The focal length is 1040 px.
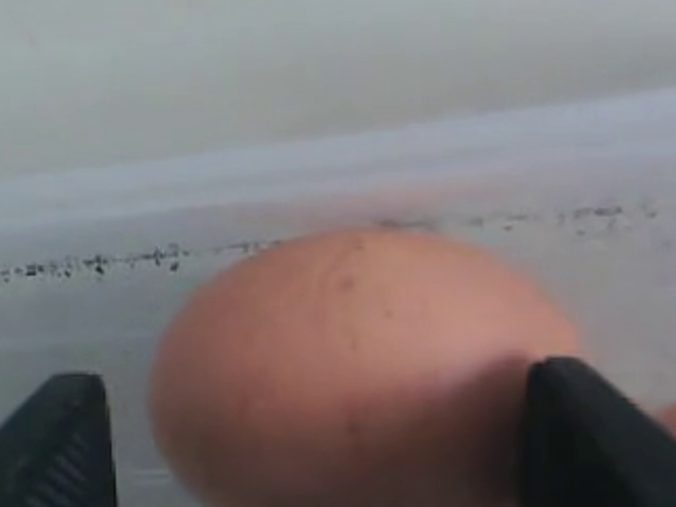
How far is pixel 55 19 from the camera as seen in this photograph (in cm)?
19.9

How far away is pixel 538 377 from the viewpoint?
114 mm

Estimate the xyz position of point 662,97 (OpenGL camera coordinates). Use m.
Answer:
(0.053, 0.026, -0.171)

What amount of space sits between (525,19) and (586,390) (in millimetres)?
88

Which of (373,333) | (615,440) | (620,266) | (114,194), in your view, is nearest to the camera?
(615,440)

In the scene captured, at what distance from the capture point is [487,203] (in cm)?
17.8

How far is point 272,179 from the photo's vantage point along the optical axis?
0.19 metres

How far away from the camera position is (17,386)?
19.8cm

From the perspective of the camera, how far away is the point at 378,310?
0.412ft

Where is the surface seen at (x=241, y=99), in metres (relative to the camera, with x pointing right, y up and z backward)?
(-0.018, 0.028, -0.189)

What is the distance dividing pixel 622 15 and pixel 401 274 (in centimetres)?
7.3

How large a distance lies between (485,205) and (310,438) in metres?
0.07

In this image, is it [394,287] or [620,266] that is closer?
[394,287]

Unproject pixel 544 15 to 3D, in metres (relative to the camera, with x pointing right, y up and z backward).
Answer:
(0.035, 0.041, -0.176)

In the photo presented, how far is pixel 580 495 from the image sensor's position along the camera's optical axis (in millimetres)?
90

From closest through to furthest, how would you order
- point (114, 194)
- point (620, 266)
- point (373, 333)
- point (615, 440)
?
point (615, 440) → point (373, 333) → point (620, 266) → point (114, 194)

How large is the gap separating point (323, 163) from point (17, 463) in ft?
0.33

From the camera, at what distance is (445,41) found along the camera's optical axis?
0.591 feet

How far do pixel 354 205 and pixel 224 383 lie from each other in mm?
63

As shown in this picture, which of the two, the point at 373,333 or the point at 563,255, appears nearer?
the point at 373,333

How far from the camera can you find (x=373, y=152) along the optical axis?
7.19 inches

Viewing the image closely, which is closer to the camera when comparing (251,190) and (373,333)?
(373,333)

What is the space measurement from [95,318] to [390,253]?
0.271 ft
